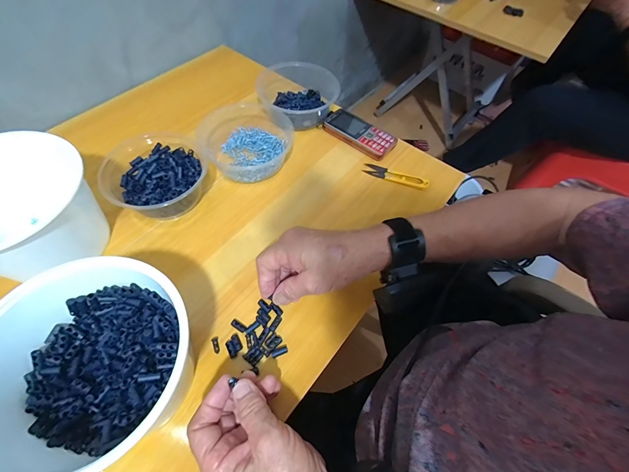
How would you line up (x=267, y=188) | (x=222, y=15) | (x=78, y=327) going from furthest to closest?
(x=222, y=15)
(x=267, y=188)
(x=78, y=327)

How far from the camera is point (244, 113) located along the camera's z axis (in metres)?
0.57

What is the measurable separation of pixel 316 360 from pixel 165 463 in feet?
0.57

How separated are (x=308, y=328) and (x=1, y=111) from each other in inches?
22.34

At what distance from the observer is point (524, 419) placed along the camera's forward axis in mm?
250

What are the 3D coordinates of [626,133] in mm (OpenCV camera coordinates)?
(803, -264, 797)

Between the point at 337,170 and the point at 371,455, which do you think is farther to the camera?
the point at 337,170

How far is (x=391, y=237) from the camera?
12.40 inches

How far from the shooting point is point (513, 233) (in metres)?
0.31

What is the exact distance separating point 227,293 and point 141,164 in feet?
0.77

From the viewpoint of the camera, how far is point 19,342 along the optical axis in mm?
277

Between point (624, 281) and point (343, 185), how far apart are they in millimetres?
340

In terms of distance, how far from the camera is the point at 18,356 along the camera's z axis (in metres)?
0.28

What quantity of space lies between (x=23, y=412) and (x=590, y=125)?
47.26 inches

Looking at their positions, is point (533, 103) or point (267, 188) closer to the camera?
point (267, 188)

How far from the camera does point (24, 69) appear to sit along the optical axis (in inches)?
18.28

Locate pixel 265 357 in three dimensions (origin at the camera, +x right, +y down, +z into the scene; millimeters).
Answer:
(-56, 137, 351)

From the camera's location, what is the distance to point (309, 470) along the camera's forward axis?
0.790ft

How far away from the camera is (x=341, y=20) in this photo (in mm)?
1001

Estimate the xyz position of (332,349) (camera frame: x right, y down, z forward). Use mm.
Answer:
(22, 134, 365)

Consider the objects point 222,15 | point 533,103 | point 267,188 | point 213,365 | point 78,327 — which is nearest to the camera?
point 78,327

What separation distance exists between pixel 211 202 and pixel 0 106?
351 mm

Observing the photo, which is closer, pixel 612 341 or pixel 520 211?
pixel 612 341
